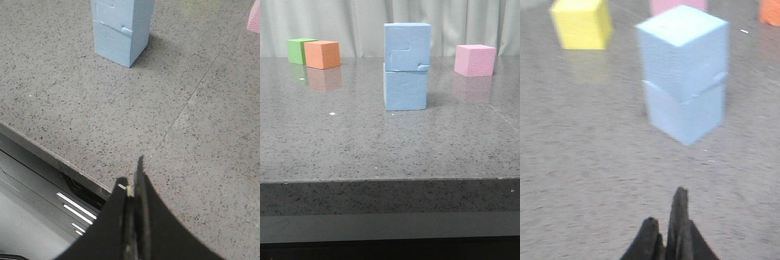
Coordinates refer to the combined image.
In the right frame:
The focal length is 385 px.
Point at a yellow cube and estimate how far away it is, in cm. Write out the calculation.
Pixel: (581, 20)
Edge pixels: (552, 20), (611, 20)
Apparent span = 611 - 552 = 59 px
Real span: about 8.8 cm
Distance = focal length * real span / apparent span = 385 * 8.8 / 59 = 57.4 cm
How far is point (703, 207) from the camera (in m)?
0.354
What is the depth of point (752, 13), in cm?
62.6
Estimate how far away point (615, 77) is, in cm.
52.0
